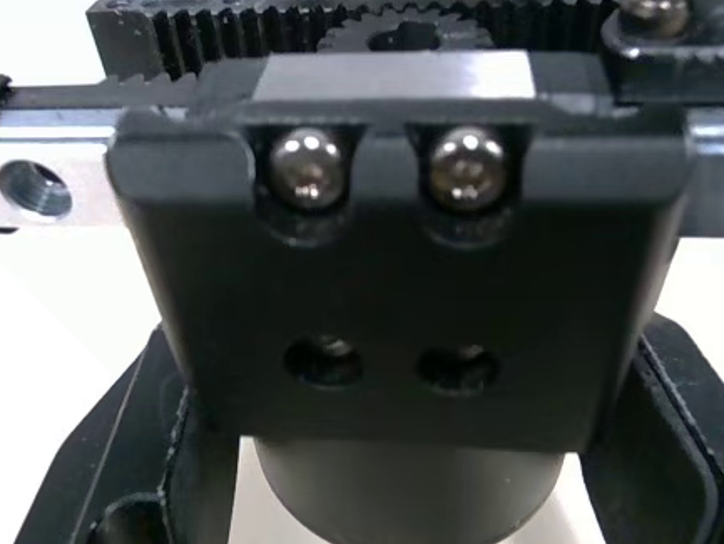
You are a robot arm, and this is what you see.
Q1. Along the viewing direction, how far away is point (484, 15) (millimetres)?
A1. around 65 mm

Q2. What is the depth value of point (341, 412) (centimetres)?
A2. around 6.2 cm

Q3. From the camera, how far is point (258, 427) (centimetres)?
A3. around 6.6 cm

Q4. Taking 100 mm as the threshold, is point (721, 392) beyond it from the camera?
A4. nope

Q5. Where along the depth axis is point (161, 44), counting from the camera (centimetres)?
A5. around 6.7 cm

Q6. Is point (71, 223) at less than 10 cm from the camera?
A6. yep

